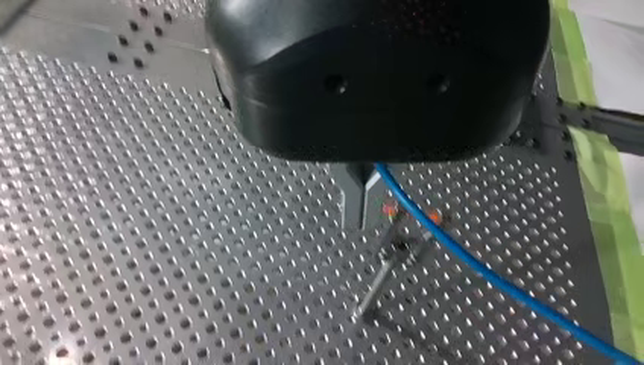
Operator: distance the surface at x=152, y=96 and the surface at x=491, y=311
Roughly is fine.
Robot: Approximately 40 cm.
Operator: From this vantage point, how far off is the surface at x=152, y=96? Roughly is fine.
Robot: Approximately 49 cm.
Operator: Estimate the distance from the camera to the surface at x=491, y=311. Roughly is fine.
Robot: Approximately 41 cm.
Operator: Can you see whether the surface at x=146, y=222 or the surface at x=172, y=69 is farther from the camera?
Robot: The surface at x=172, y=69.
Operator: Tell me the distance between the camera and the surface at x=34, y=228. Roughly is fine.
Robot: Approximately 39 cm.
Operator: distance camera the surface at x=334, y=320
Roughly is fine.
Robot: Approximately 39 cm.
